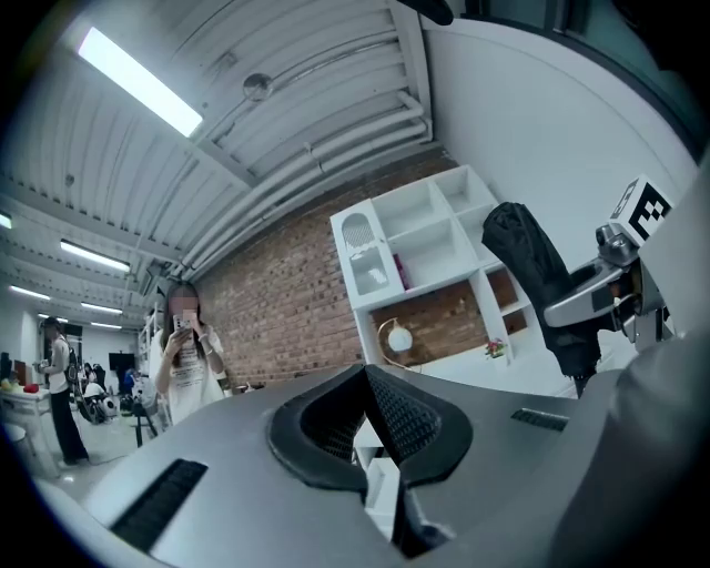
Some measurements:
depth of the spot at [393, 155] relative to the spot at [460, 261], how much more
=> About 43.3 cm
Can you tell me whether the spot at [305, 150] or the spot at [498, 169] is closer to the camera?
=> The spot at [498, 169]
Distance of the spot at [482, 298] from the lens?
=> About 80.6 cm
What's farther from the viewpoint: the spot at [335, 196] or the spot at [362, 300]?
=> The spot at [335, 196]
